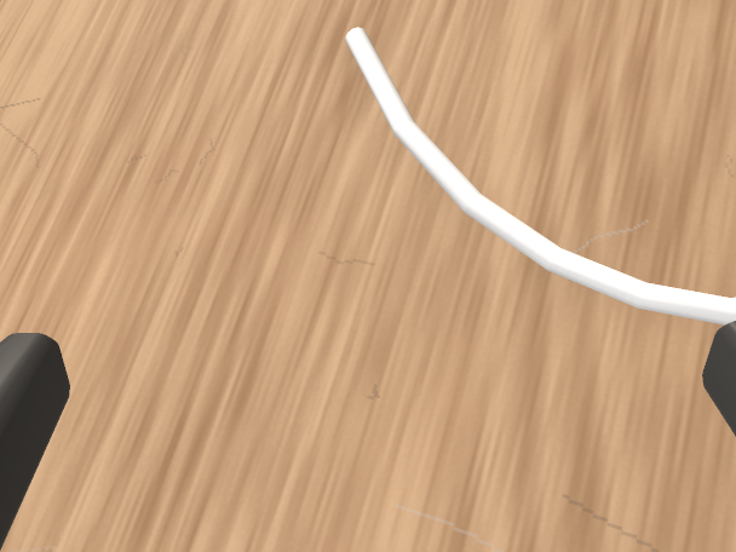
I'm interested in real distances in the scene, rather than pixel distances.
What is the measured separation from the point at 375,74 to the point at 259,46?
31 mm

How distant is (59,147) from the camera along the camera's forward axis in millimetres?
158

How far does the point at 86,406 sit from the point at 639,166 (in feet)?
0.36

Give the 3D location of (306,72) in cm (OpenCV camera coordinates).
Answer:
(-1.3, -4.3, 15.2)

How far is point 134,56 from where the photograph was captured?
163 millimetres

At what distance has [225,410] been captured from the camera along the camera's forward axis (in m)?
0.13

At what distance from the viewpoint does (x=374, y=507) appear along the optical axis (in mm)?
117

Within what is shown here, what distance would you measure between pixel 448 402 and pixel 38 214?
96 mm

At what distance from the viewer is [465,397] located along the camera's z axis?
4.75 inches

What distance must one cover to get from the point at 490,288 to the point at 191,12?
0.316ft

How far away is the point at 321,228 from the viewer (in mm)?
138

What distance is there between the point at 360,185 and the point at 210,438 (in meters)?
0.06

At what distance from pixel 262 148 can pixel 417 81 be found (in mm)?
34

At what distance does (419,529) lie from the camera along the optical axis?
0.11 metres

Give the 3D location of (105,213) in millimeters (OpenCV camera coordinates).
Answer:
(-55, -13, 148)

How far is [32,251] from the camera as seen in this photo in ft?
0.49

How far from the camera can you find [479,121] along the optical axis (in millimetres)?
140

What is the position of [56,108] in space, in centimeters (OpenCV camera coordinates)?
(-7.1, -3.8, 16.2)
